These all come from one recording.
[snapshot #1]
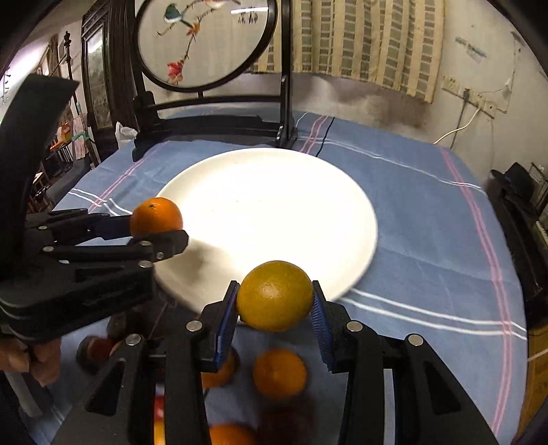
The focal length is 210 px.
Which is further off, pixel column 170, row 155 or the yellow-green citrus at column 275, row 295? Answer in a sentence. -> Between pixel column 170, row 155 and the yellow-green citrus at column 275, row 295, the object deeper in the scene is pixel column 170, row 155.
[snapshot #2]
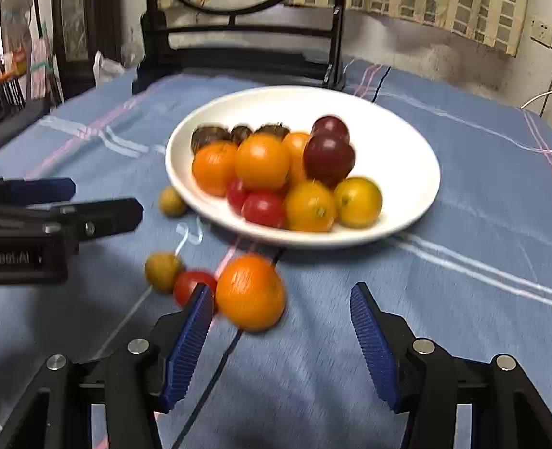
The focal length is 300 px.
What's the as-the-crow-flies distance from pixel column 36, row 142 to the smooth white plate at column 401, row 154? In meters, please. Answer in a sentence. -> The direct distance between pixel column 36, row 142 and the smooth white plate at column 401, row 154 works out to 0.520m.
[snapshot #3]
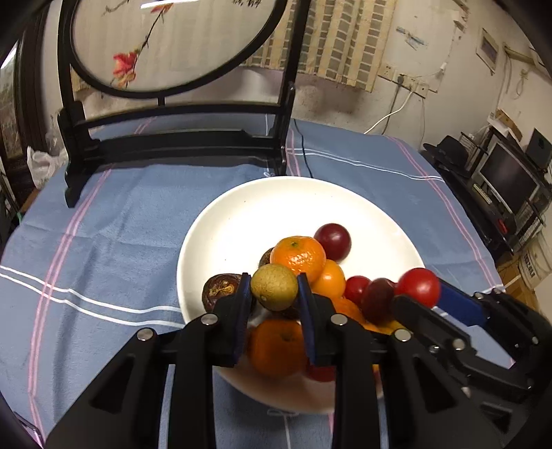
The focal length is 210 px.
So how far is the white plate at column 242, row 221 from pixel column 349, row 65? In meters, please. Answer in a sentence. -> Going straight from the white plate at column 242, row 221 to pixel column 349, row 65 covers 0.825m.
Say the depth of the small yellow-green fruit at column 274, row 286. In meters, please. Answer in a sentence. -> Along the camera's viewing axis, the small yellow-green fruit at column 274, row 286 is 0.107m out.
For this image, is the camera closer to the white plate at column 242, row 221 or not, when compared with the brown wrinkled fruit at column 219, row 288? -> no
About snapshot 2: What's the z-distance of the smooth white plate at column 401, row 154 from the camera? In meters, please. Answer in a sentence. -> The depth of the smooth white plate at column 401, row 154 is 0.282m.
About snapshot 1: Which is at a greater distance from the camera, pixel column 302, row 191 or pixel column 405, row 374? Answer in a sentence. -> Given pixel column 302, row 191 and pixel column 405, row 374, the farther one from the lens is pixel column 302, row 191.
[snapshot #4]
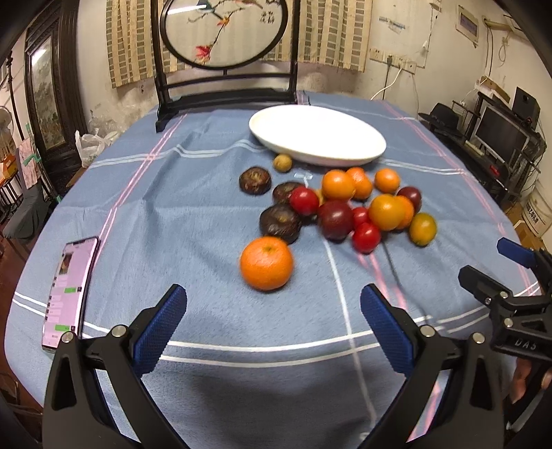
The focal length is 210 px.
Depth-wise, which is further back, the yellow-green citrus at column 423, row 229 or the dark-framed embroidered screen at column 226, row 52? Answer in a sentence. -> Of the yellow-green citrus at column 423, row 229 and the dark-framed embroidered screen at column 226, row 52, the camera is farther from the dark-framed embroidered screen.
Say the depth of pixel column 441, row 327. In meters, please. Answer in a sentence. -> The distance from the camera to pixel column 441, row 327 is 0.142m.
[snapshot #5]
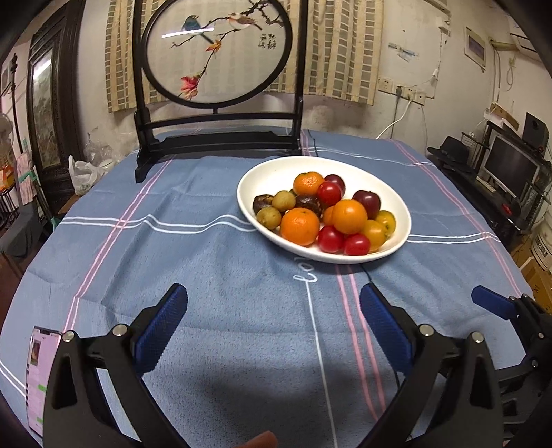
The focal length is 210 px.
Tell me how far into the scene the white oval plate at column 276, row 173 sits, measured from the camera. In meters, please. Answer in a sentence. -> The image puts the white oval plate at column 276, row 173 at a depth of 0.360m.
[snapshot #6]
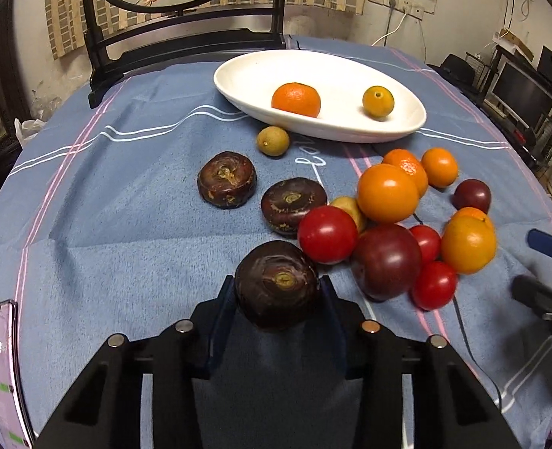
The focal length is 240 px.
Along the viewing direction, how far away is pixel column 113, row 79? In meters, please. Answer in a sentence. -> The camera sees pixel column 113, row 79 at a depth of 0.308m.
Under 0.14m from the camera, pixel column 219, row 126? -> no
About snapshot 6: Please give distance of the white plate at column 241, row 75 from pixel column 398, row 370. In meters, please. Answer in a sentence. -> Between the white plate at column 241, row 75 and pixel column 398, row 370, the distance is 0.324m.
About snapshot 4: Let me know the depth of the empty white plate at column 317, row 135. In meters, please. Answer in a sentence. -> From the lens, the empty white plate at column 317, row 135 is about 0.386m away.
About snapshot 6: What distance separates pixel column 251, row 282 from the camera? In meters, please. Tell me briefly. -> Pixel column 251, row 282 lies at roughly 0.107m from the camera.
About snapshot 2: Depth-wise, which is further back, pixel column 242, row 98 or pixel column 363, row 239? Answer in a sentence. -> Of pixel column 242, row 98 and pixel column 363, row 239, the more remote from the camera is pixel column 242, row 98.
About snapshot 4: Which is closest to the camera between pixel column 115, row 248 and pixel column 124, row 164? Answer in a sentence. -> Depth-wise, of pixel column 115, row 248 and pixel column 124, row 164, the nearer is pixel column 115, row 248.
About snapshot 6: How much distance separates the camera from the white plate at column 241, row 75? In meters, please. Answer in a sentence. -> The camera is separated from the white plate at column 241, row 75 by 0.259m.
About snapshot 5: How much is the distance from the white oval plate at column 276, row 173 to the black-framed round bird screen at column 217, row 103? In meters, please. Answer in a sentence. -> distance from the white oval plate at column 276, row 173 to the black-framed round bird screen at column 217, row 103 is roughly 0.192m
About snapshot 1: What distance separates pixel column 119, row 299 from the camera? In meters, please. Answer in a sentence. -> The z-distance from the camera to pixel column 119, row 299 is 0.070m.
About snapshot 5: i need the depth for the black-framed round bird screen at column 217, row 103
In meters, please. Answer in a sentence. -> From where the picture was taken, the black-framed round bird screen at column 217, row 103 is about 0.364m away.
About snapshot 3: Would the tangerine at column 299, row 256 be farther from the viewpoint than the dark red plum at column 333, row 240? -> no
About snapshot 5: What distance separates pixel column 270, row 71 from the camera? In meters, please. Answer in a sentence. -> In camera coordinates, pixel column 270, row 71 has a depth of 0.337m.
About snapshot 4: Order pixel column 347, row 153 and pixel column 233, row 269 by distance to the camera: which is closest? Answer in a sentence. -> Out of pixel column 347, row 153 and pixel column 233, row 269, closest to the camera is pixel column 233, row 269.
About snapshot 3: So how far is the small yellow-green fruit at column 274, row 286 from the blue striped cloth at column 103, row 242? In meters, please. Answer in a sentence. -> A string stretched from the small yellow-green fruit at column 274, row 286 to the blue striped cloth at column 103, row 242 would measure 0.216m.
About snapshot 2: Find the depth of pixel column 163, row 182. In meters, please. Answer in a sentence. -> Pixel column 163, row 182 has a depth from the camera of 0.267m.
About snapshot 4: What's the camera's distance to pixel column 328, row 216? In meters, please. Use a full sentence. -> The distance from the camera to pixel column 328, row 216 comes out to 0.203m.
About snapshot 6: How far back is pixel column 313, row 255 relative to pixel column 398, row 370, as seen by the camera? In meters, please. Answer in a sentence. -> The difference in camera distance, pixel column 313, row 255 minus pixel column 398, row 370, is 0.060m.
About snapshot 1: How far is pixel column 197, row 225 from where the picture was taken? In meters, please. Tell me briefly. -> Pixel column 197, row 225 lies at roughly 0.241m from the camera.
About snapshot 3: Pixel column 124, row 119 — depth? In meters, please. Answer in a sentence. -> The distance from the camera to pixel column 124, row 119 is 0.218m.
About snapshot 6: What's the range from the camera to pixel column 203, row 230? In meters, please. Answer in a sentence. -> Along the camera's viewing axis, pixel column 203, row 230 is 0.148m out.
